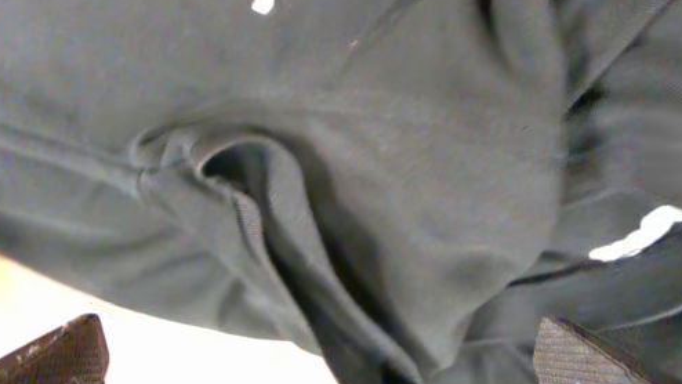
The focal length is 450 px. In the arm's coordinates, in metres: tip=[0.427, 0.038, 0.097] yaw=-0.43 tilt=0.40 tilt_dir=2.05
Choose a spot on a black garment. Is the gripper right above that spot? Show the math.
Black garment: at (337, 173)
Spot straight below the gripper: (408, 213)
Gap right in the image ≈ -0.033 m
Gap up in the image ≈ 0.015 m
Image right, in the arm's axes = (cos(yaw), sin(yaw)) = (cos(-0.43), sin(-0.43)) = (0.909, -0.417)
Image up, in the arm's axes = (-sin(yaw), cos(yaw)) = (0.417, 0.909)
Move = gap right × image right + gap up × image up = -0.033 × (0.909, -0.417) + 0.015 × (0.417, 0.909) = (-0.024, 0.027) m
New position = tip + move = (0.427, 0.038) + (-0.024, 0.027) = (0.403, 0.065) m
Distance to move = √((-0.024)² + 0.027²) = 0.036 m
Lined up (within 0.02 m)? 0.036 ≥ 0.02, so no
